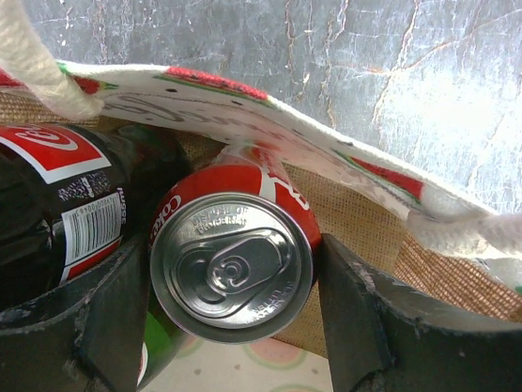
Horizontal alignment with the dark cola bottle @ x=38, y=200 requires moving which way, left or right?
left
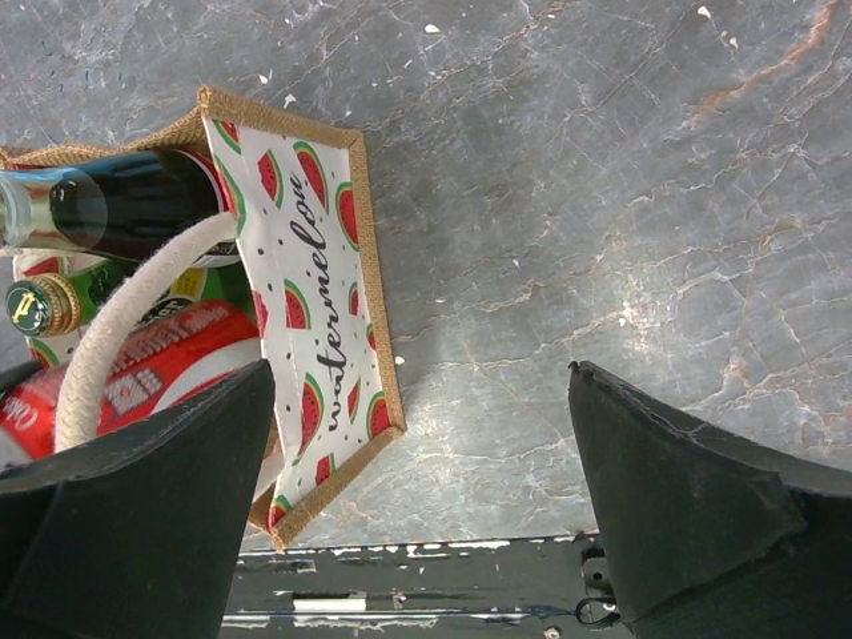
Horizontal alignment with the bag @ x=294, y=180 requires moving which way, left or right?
left
